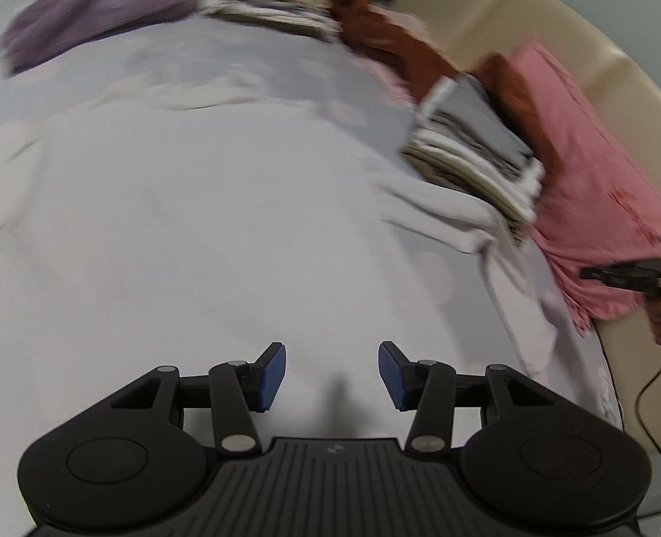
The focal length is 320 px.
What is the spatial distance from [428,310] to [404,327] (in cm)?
4.6

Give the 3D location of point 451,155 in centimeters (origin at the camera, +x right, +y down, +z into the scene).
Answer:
(19.8, -18.7, 48.4)

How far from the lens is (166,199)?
26.0cm

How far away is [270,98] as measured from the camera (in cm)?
41.5

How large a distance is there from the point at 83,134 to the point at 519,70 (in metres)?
0.890

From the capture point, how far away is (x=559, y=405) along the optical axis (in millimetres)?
63

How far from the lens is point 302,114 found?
16.92 inches

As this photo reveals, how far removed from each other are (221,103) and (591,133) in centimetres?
74.6

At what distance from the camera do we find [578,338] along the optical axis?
526mm

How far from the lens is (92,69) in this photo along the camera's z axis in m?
0.291

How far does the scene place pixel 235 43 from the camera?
0.475 m

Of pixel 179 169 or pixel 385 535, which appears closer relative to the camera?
pixel 385 535

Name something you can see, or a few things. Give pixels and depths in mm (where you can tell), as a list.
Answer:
- purple garment (86,22)
- white garment (212,225): 270 mm

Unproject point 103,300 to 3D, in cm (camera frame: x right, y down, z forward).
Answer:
(-16.5, 2.3, 19.3)

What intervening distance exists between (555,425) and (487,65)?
757mm

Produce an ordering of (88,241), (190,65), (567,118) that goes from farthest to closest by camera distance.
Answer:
(567,118)
(190,65)
(88,241)

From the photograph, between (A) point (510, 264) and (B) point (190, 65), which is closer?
(B) point (190, 65)

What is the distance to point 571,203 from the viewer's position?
1.783ft
